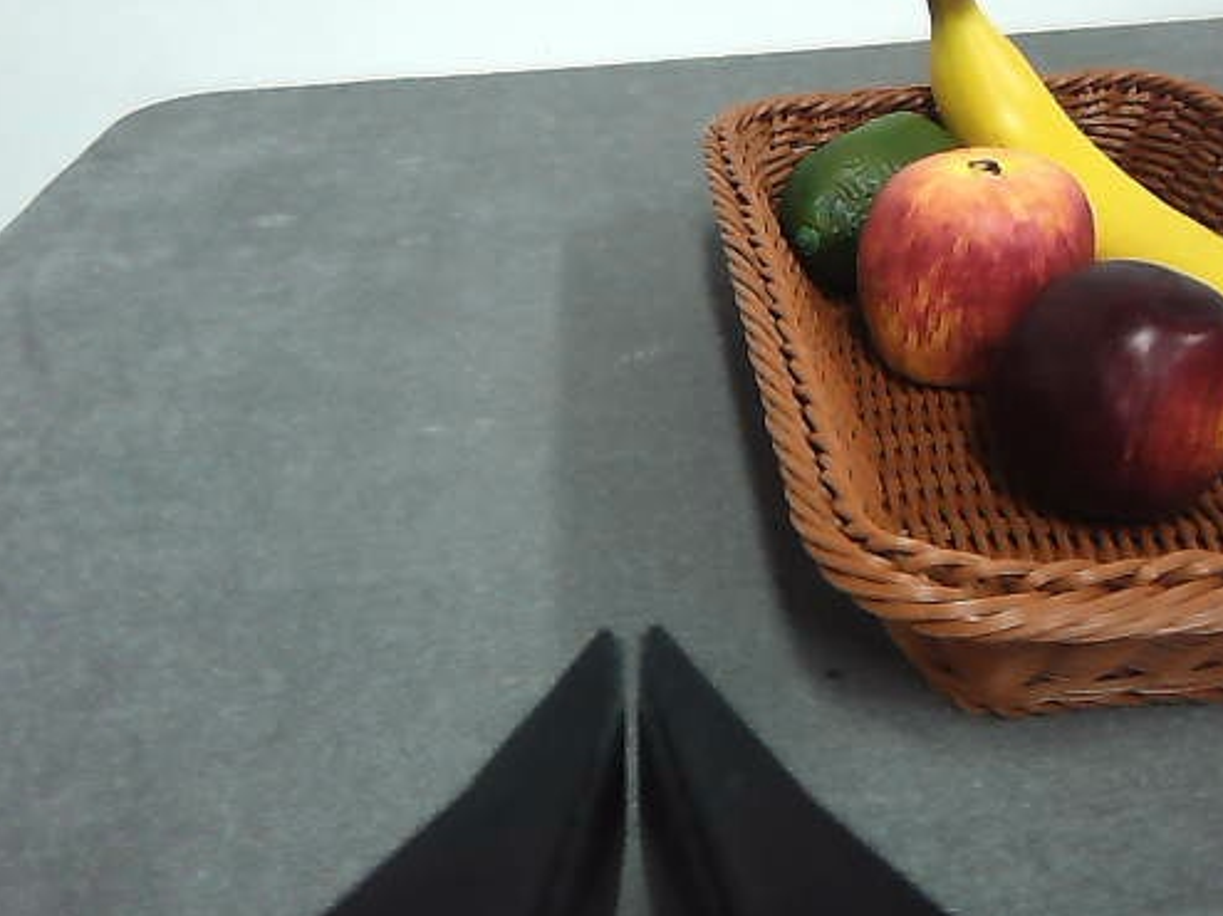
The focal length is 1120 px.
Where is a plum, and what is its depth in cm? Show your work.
Location: (1125, 387)
Edge pixels: (1075, 519), (1159, 268)
Apparent size = sqrt((1159 - 1075)**2 + (519 - 268)**2) = 265 px
Actual size ~ 6.8 cm
Distance from the camera = focal length * actual size / apparent size = 1120 * 6.8 / 265 = 28.7 cm
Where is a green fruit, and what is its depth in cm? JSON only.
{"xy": [860, 189], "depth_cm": 38.7}
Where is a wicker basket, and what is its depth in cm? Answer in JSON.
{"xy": [1110, 540], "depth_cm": 29.4}
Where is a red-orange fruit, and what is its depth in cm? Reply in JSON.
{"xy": [971, 261], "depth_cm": 32.6}
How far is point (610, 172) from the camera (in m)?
0.56
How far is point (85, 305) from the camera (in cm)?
47.0
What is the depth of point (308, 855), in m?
0.24
